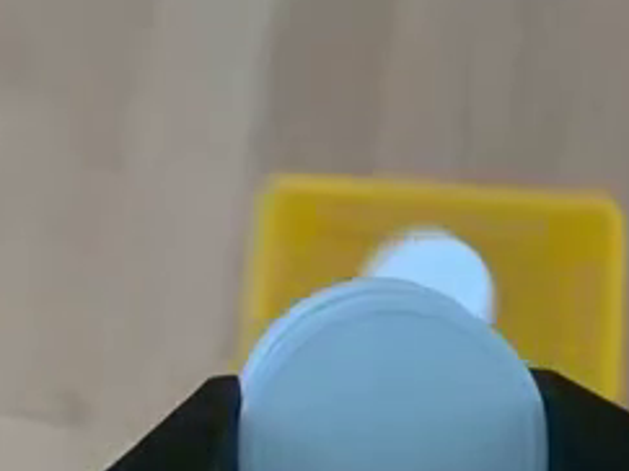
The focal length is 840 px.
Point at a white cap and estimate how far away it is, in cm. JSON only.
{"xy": [389, 425], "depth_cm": 9.1}
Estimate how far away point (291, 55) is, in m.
0.325
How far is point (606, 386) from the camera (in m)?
0.254
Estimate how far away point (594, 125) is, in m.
0.315
